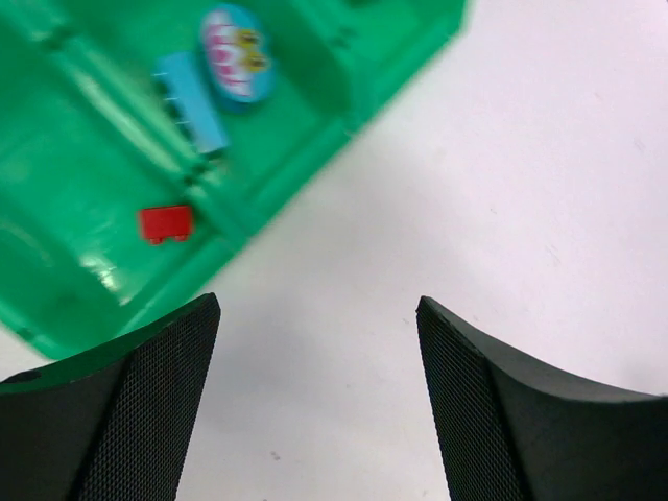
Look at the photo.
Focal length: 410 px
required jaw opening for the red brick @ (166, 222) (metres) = 0.020
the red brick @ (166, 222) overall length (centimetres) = 3.2
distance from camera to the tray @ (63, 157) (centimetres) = 26.7
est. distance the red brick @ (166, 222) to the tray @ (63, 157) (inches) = 3.3
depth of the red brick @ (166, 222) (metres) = 0.262
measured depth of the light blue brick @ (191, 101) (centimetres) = 25.9
